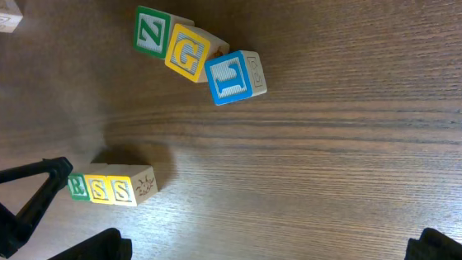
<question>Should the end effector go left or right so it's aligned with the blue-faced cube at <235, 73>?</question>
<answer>left</answer>
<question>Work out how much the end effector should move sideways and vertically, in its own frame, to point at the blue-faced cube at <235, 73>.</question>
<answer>1.3 cm to the left, then 4.3 cm up</answer>
